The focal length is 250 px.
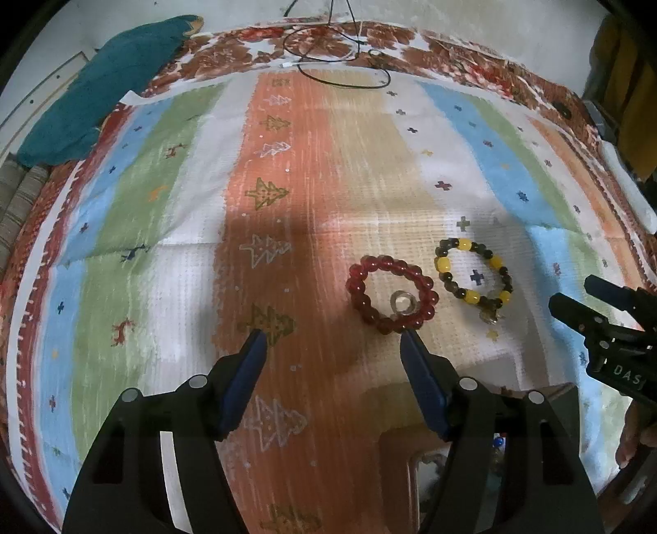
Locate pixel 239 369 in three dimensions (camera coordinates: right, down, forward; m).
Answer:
(-0.034, 0.036, 0.083)

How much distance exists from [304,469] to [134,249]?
24.4cm

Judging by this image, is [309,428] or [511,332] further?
[511,332]

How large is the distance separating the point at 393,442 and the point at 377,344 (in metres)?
0.076

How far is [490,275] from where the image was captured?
0.690 ft

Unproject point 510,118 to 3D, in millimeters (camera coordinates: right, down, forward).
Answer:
(416, -357, 399)

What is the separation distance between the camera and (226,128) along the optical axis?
280mm

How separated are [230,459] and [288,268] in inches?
6.00

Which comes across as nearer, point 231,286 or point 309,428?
point 309,428

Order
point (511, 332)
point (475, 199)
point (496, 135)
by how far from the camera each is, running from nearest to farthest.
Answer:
point (511, 332), point (475, 199), point (496, 135)

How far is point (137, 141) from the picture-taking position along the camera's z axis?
28.0 cm

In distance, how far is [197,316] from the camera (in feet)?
0.566

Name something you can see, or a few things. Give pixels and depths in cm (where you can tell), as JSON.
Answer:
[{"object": "red bead bracelet", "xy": [390, 294]}, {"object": "striped cloth", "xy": [172, 192], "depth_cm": 22.8}]

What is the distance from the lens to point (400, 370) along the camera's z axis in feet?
0.564

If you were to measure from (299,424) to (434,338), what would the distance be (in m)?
0.120

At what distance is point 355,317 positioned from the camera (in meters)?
0.187

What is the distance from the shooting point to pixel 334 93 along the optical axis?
332 millimetres

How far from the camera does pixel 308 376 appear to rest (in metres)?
0.162
